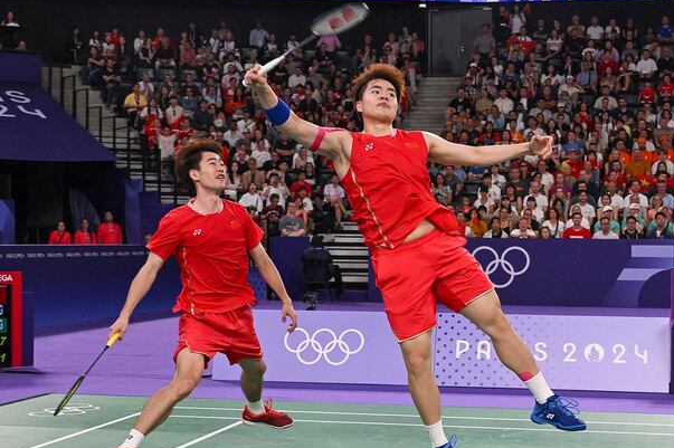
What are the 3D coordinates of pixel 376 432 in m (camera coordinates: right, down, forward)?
(0.29, 1.52, 7.91)

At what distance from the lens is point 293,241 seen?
2010cm

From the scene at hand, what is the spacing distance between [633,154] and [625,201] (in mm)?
1827

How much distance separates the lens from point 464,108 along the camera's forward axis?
2447 cm

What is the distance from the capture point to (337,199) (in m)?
21.8

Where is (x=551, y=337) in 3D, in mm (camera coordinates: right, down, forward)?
(2027, 1077, 10274)

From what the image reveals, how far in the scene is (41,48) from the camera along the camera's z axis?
2809 centimetres

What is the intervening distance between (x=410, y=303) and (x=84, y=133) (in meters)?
18.2

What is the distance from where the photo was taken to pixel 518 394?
33.8 feet

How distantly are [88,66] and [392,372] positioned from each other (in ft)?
57.3

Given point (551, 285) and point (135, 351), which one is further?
point (551, 285)

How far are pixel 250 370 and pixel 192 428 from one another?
3.84 feet

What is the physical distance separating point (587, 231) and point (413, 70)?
914 centimetres

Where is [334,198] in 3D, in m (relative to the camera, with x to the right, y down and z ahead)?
(-0.05, -0.52, 21.80)

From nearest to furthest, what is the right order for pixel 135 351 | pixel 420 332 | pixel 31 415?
pixel 420 332 < pixel 31 415 < pixel 135 351

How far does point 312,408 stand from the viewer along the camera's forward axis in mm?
9134

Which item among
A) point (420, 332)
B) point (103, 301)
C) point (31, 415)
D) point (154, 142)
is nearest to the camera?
point (420, 332)

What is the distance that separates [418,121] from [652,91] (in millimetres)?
5754

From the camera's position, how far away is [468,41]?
99.0 feet

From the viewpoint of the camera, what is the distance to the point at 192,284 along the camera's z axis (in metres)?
6.82

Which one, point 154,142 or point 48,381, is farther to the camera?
point 154,142

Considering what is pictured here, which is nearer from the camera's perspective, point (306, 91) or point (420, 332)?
point (420, 332)

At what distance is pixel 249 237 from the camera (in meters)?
7.02
